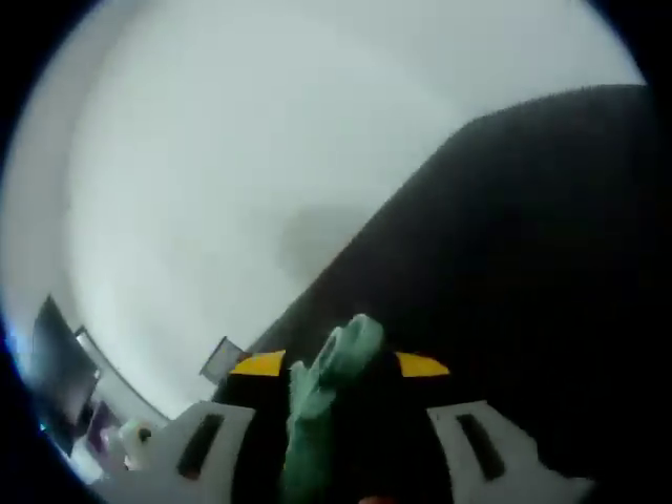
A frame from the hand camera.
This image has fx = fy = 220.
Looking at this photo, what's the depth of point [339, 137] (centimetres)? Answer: Point [339, 137] sits about 44.6 cm away.
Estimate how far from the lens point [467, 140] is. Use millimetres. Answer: Point [467, 140] sits about 293 mm away.
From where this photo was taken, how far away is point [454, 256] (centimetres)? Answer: Point [454, 256] sits about 15.4 cm away.
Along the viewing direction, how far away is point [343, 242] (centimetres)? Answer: About 53.5 cm from the camera.
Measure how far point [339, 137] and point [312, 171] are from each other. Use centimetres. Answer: Best guess: 10.2 cm.
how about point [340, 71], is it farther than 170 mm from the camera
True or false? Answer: true
